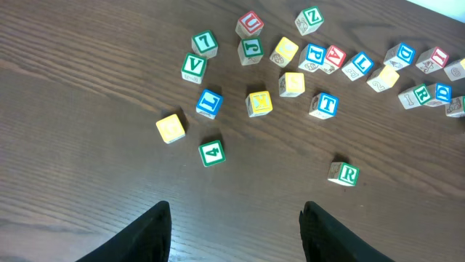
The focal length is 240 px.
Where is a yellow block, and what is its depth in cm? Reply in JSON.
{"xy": [286, 48], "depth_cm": 36.5}
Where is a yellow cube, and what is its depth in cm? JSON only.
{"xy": [170, 128], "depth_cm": 32.1}
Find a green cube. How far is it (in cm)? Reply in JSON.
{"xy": [212, 153], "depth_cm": 32.5}
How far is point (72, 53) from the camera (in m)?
0.342
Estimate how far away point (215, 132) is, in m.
0.361
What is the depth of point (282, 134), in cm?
37.7
